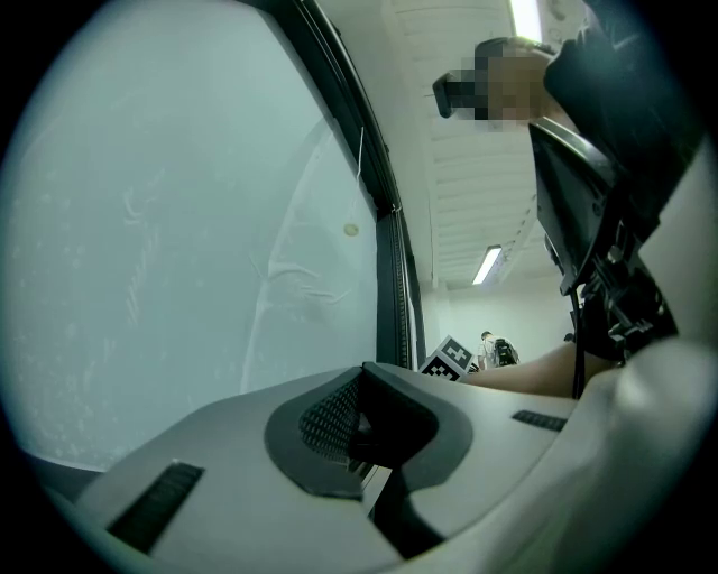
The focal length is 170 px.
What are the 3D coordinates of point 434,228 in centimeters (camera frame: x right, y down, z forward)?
(91.0, -72.5, 192.7)

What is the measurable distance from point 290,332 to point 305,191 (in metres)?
0.212

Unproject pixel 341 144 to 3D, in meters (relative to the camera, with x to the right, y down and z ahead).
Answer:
(-0.057, -0.423, 0.411)

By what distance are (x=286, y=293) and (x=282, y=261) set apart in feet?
0.121

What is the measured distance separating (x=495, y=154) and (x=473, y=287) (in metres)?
2.646

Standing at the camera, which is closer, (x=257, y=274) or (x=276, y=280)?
(x=257, y=274)

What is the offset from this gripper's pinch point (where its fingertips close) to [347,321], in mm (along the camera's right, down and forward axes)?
(-34, 13, 211)

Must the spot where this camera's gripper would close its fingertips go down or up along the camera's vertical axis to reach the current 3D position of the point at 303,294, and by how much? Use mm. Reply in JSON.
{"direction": "up", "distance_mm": 44}

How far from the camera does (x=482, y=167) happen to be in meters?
1.281

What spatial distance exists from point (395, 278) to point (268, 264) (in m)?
0.430

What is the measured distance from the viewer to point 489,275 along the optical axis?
2.790 metres

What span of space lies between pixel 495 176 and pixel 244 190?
88.17 inches

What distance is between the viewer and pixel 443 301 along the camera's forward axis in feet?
10.126

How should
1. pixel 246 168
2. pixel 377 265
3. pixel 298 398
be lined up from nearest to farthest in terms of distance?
pixel 298 398, pixel 246 168, pixel 377 265

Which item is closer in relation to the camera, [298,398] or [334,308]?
[298,398]

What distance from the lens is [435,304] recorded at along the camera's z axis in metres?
3.082

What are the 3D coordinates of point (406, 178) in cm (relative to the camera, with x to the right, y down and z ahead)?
(42.8, -101.2, 139.6)

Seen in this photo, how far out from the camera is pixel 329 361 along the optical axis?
0.244 meters

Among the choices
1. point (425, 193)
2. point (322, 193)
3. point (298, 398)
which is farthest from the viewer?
point (425, 193)

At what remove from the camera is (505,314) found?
269.0 cm

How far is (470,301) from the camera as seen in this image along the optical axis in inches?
120.50

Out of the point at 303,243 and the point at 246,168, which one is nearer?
the point at 246,168

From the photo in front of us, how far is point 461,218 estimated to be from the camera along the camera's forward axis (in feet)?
6.229

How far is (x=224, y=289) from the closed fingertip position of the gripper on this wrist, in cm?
13.0

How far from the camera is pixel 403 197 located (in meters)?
1.583

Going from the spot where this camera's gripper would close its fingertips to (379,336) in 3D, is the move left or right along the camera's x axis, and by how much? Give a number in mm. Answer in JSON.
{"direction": "right", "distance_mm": 47}

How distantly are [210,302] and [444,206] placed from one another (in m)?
2.238
